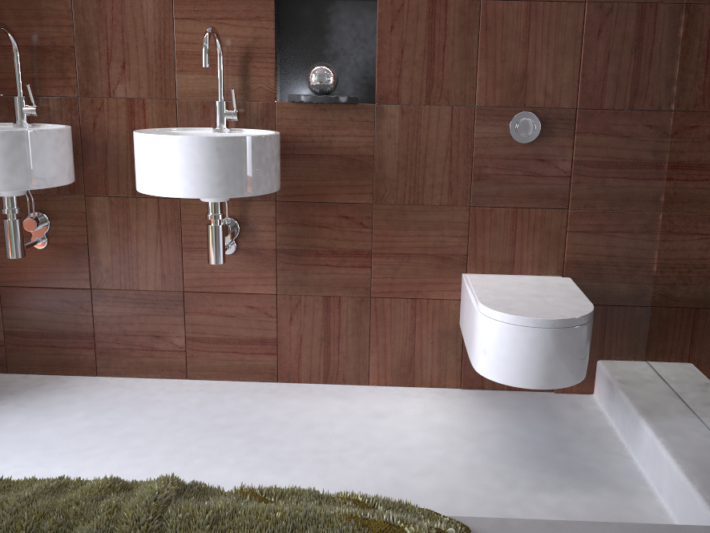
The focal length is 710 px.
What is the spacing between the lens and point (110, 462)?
6.39ft

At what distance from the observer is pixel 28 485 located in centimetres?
95

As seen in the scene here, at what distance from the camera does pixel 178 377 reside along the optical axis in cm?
250

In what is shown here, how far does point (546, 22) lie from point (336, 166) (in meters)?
0.78

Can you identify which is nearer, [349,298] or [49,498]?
[49,498]

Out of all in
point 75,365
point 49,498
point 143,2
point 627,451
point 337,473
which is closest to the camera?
point 49,498

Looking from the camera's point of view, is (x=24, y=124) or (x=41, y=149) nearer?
(x=41, y=149)

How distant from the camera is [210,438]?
209 cm

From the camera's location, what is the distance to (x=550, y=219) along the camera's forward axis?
228 cm

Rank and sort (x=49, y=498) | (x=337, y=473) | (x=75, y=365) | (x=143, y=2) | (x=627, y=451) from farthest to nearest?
(x=75, y=365)
(x=143, y=2)
(x=627, y=451)
(x=337, y=473)
(x=49, y=498)

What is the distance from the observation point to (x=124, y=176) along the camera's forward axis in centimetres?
234

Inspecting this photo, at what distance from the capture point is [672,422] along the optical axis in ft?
6.33

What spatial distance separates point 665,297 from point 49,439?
189 centimetres

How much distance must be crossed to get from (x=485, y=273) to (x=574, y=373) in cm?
55

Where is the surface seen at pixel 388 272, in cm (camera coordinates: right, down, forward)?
(11, 2, 236)

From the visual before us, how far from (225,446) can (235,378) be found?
0.46m

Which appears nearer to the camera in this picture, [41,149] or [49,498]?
[49,498]

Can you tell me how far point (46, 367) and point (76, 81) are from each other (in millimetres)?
988

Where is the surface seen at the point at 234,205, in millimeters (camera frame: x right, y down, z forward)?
(-395, -200, 2338)

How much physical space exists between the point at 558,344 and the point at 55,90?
5.66 ft

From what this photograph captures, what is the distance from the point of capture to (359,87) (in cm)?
233

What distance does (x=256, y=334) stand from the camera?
2.44 m

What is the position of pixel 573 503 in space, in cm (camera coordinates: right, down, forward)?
(55, 59, 177)
